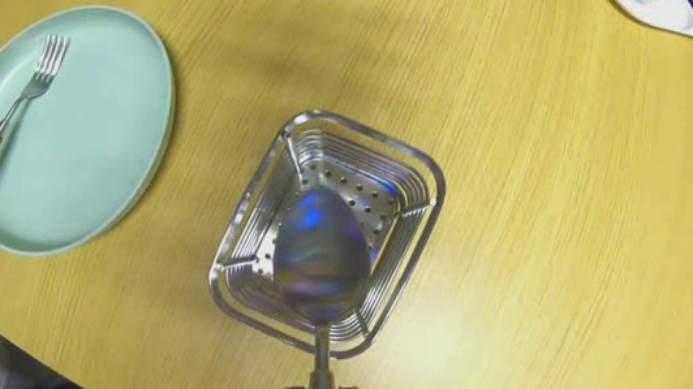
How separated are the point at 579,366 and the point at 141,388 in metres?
0.327

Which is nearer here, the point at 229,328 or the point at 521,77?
the point at 229,328

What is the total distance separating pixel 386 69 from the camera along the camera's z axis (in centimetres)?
29.5

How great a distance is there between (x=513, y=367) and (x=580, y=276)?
90 mm

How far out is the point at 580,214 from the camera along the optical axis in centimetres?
28.1

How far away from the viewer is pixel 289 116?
0.287 metres

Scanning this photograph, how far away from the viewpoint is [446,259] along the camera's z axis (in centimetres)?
27.3

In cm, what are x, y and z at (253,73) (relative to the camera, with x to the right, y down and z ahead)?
(-6.6, -10.1, 29.1)

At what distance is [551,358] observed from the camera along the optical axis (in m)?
0.263

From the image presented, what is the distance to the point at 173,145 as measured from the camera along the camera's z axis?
0.280 metres

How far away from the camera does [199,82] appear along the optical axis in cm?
28.8

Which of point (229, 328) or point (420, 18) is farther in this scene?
point (420, 18)

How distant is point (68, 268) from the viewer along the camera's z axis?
0.267 metres

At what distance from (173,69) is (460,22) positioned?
223 mm

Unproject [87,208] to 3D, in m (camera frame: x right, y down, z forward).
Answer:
(-0.183, 0.008, 0.264)

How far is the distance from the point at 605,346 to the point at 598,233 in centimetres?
10.1

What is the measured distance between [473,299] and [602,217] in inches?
4.92

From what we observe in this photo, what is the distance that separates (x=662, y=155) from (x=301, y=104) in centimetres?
30.0

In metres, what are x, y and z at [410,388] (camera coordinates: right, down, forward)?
(0.045, 0.149, 0.259)

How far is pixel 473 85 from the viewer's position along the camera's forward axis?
295 millimetres
